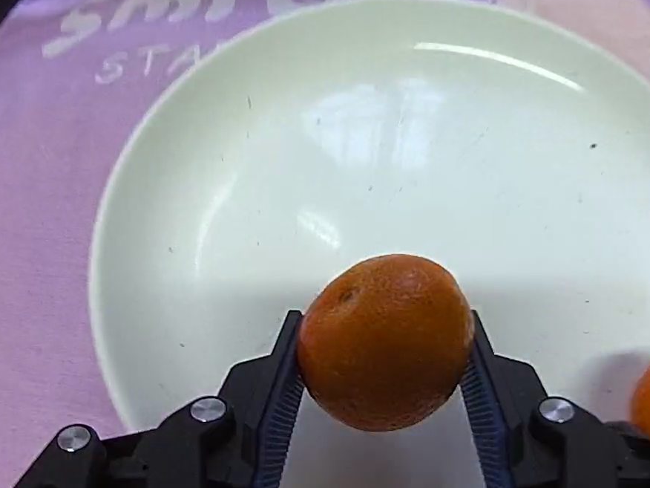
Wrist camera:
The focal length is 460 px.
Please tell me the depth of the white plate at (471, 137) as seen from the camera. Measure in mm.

Approx. 202 millimetres.

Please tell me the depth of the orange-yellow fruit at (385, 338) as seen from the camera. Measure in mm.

Approx. 92 millimetres.

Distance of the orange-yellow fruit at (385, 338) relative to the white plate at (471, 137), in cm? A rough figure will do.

Approx. 13 centimetres.

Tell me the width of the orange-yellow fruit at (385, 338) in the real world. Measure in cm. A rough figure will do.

Approx. 4 centimetres.

